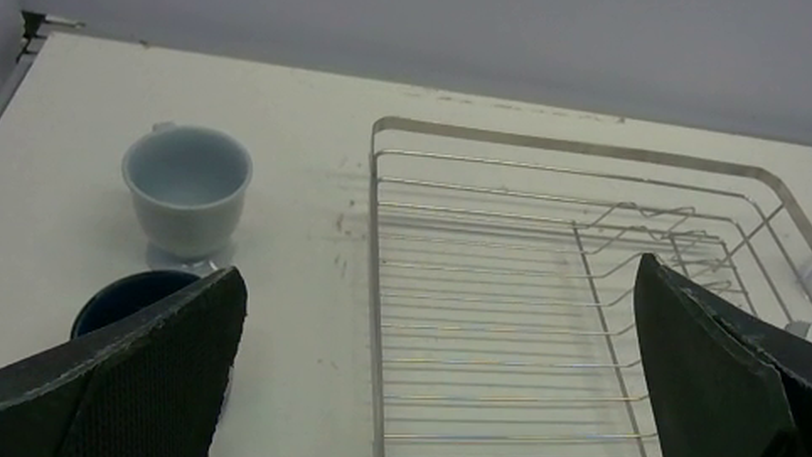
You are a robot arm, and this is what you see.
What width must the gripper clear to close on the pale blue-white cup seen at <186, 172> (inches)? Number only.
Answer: 3.1
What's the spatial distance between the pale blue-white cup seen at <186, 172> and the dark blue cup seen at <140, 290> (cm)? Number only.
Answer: 11.6
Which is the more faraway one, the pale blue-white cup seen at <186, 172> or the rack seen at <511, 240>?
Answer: rack
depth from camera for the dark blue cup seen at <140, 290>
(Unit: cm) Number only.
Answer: 40.2
